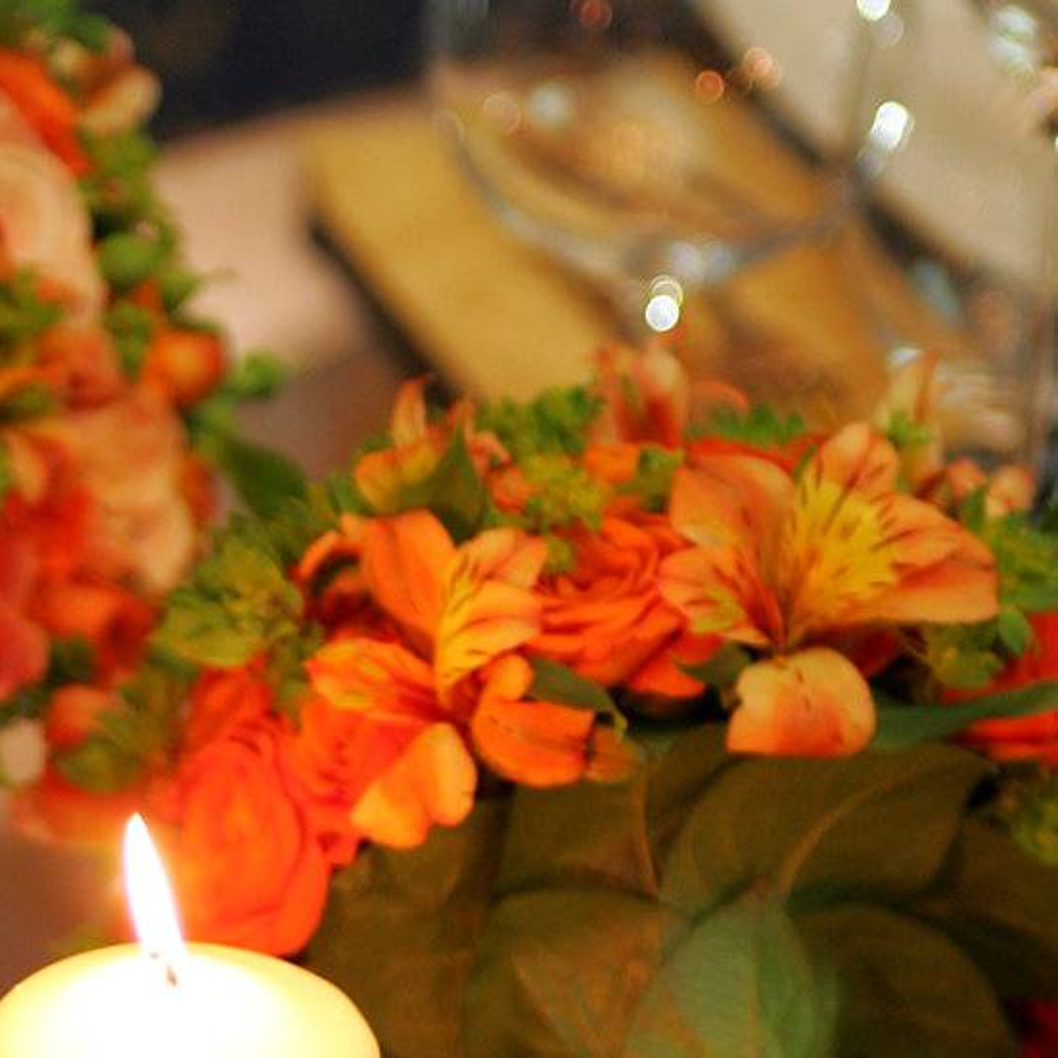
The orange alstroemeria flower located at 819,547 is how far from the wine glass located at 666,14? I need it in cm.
34.4 cm
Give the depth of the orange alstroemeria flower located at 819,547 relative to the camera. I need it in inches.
36.7 in
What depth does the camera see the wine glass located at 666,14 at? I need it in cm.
123.7 cm
